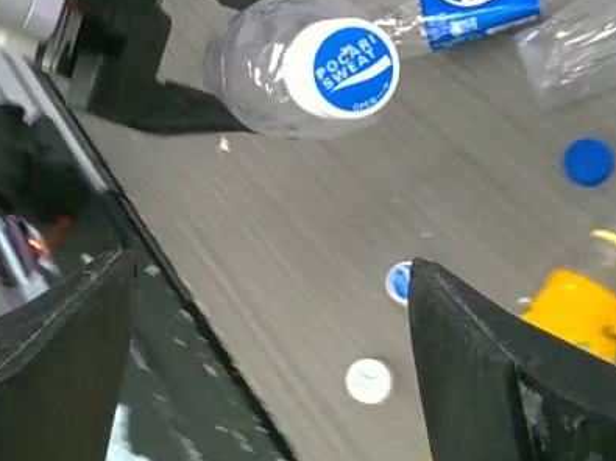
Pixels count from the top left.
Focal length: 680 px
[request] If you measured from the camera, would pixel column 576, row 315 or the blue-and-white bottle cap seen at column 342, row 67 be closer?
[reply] The blue-and-white bottle cap seen at column 342, row 67
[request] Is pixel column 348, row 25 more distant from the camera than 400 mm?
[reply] No
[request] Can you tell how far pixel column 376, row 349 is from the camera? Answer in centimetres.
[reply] 48.2 cm
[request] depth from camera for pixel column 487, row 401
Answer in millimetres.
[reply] 92 mm
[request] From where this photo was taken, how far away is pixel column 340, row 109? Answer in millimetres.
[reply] 197 mm
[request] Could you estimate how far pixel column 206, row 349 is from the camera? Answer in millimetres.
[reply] 538 mm
